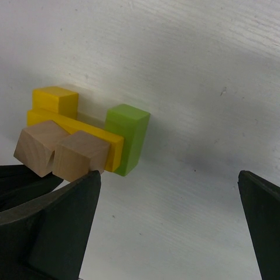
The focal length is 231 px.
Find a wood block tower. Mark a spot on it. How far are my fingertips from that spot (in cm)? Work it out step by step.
Where the fingertips would meet: at (170, 171), depth ≈ 14.9 cm
Wood block tower: at (80, 133), depth ≈ 15.4 cm
Forward = object depth − fingertip depth = 15.4 − 14.9 = 0.5 cm
Right of the fingertips ≈ -6.0 cm
Down from the fingertips ≈ -2.4 cm
Distance = √(forward² + right² + down²) = √(0.5² + (-6.0)² + (-2.4)²) = 6.5 cm
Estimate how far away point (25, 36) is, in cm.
18.8
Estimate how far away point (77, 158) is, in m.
0.14
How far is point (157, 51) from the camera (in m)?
0.17
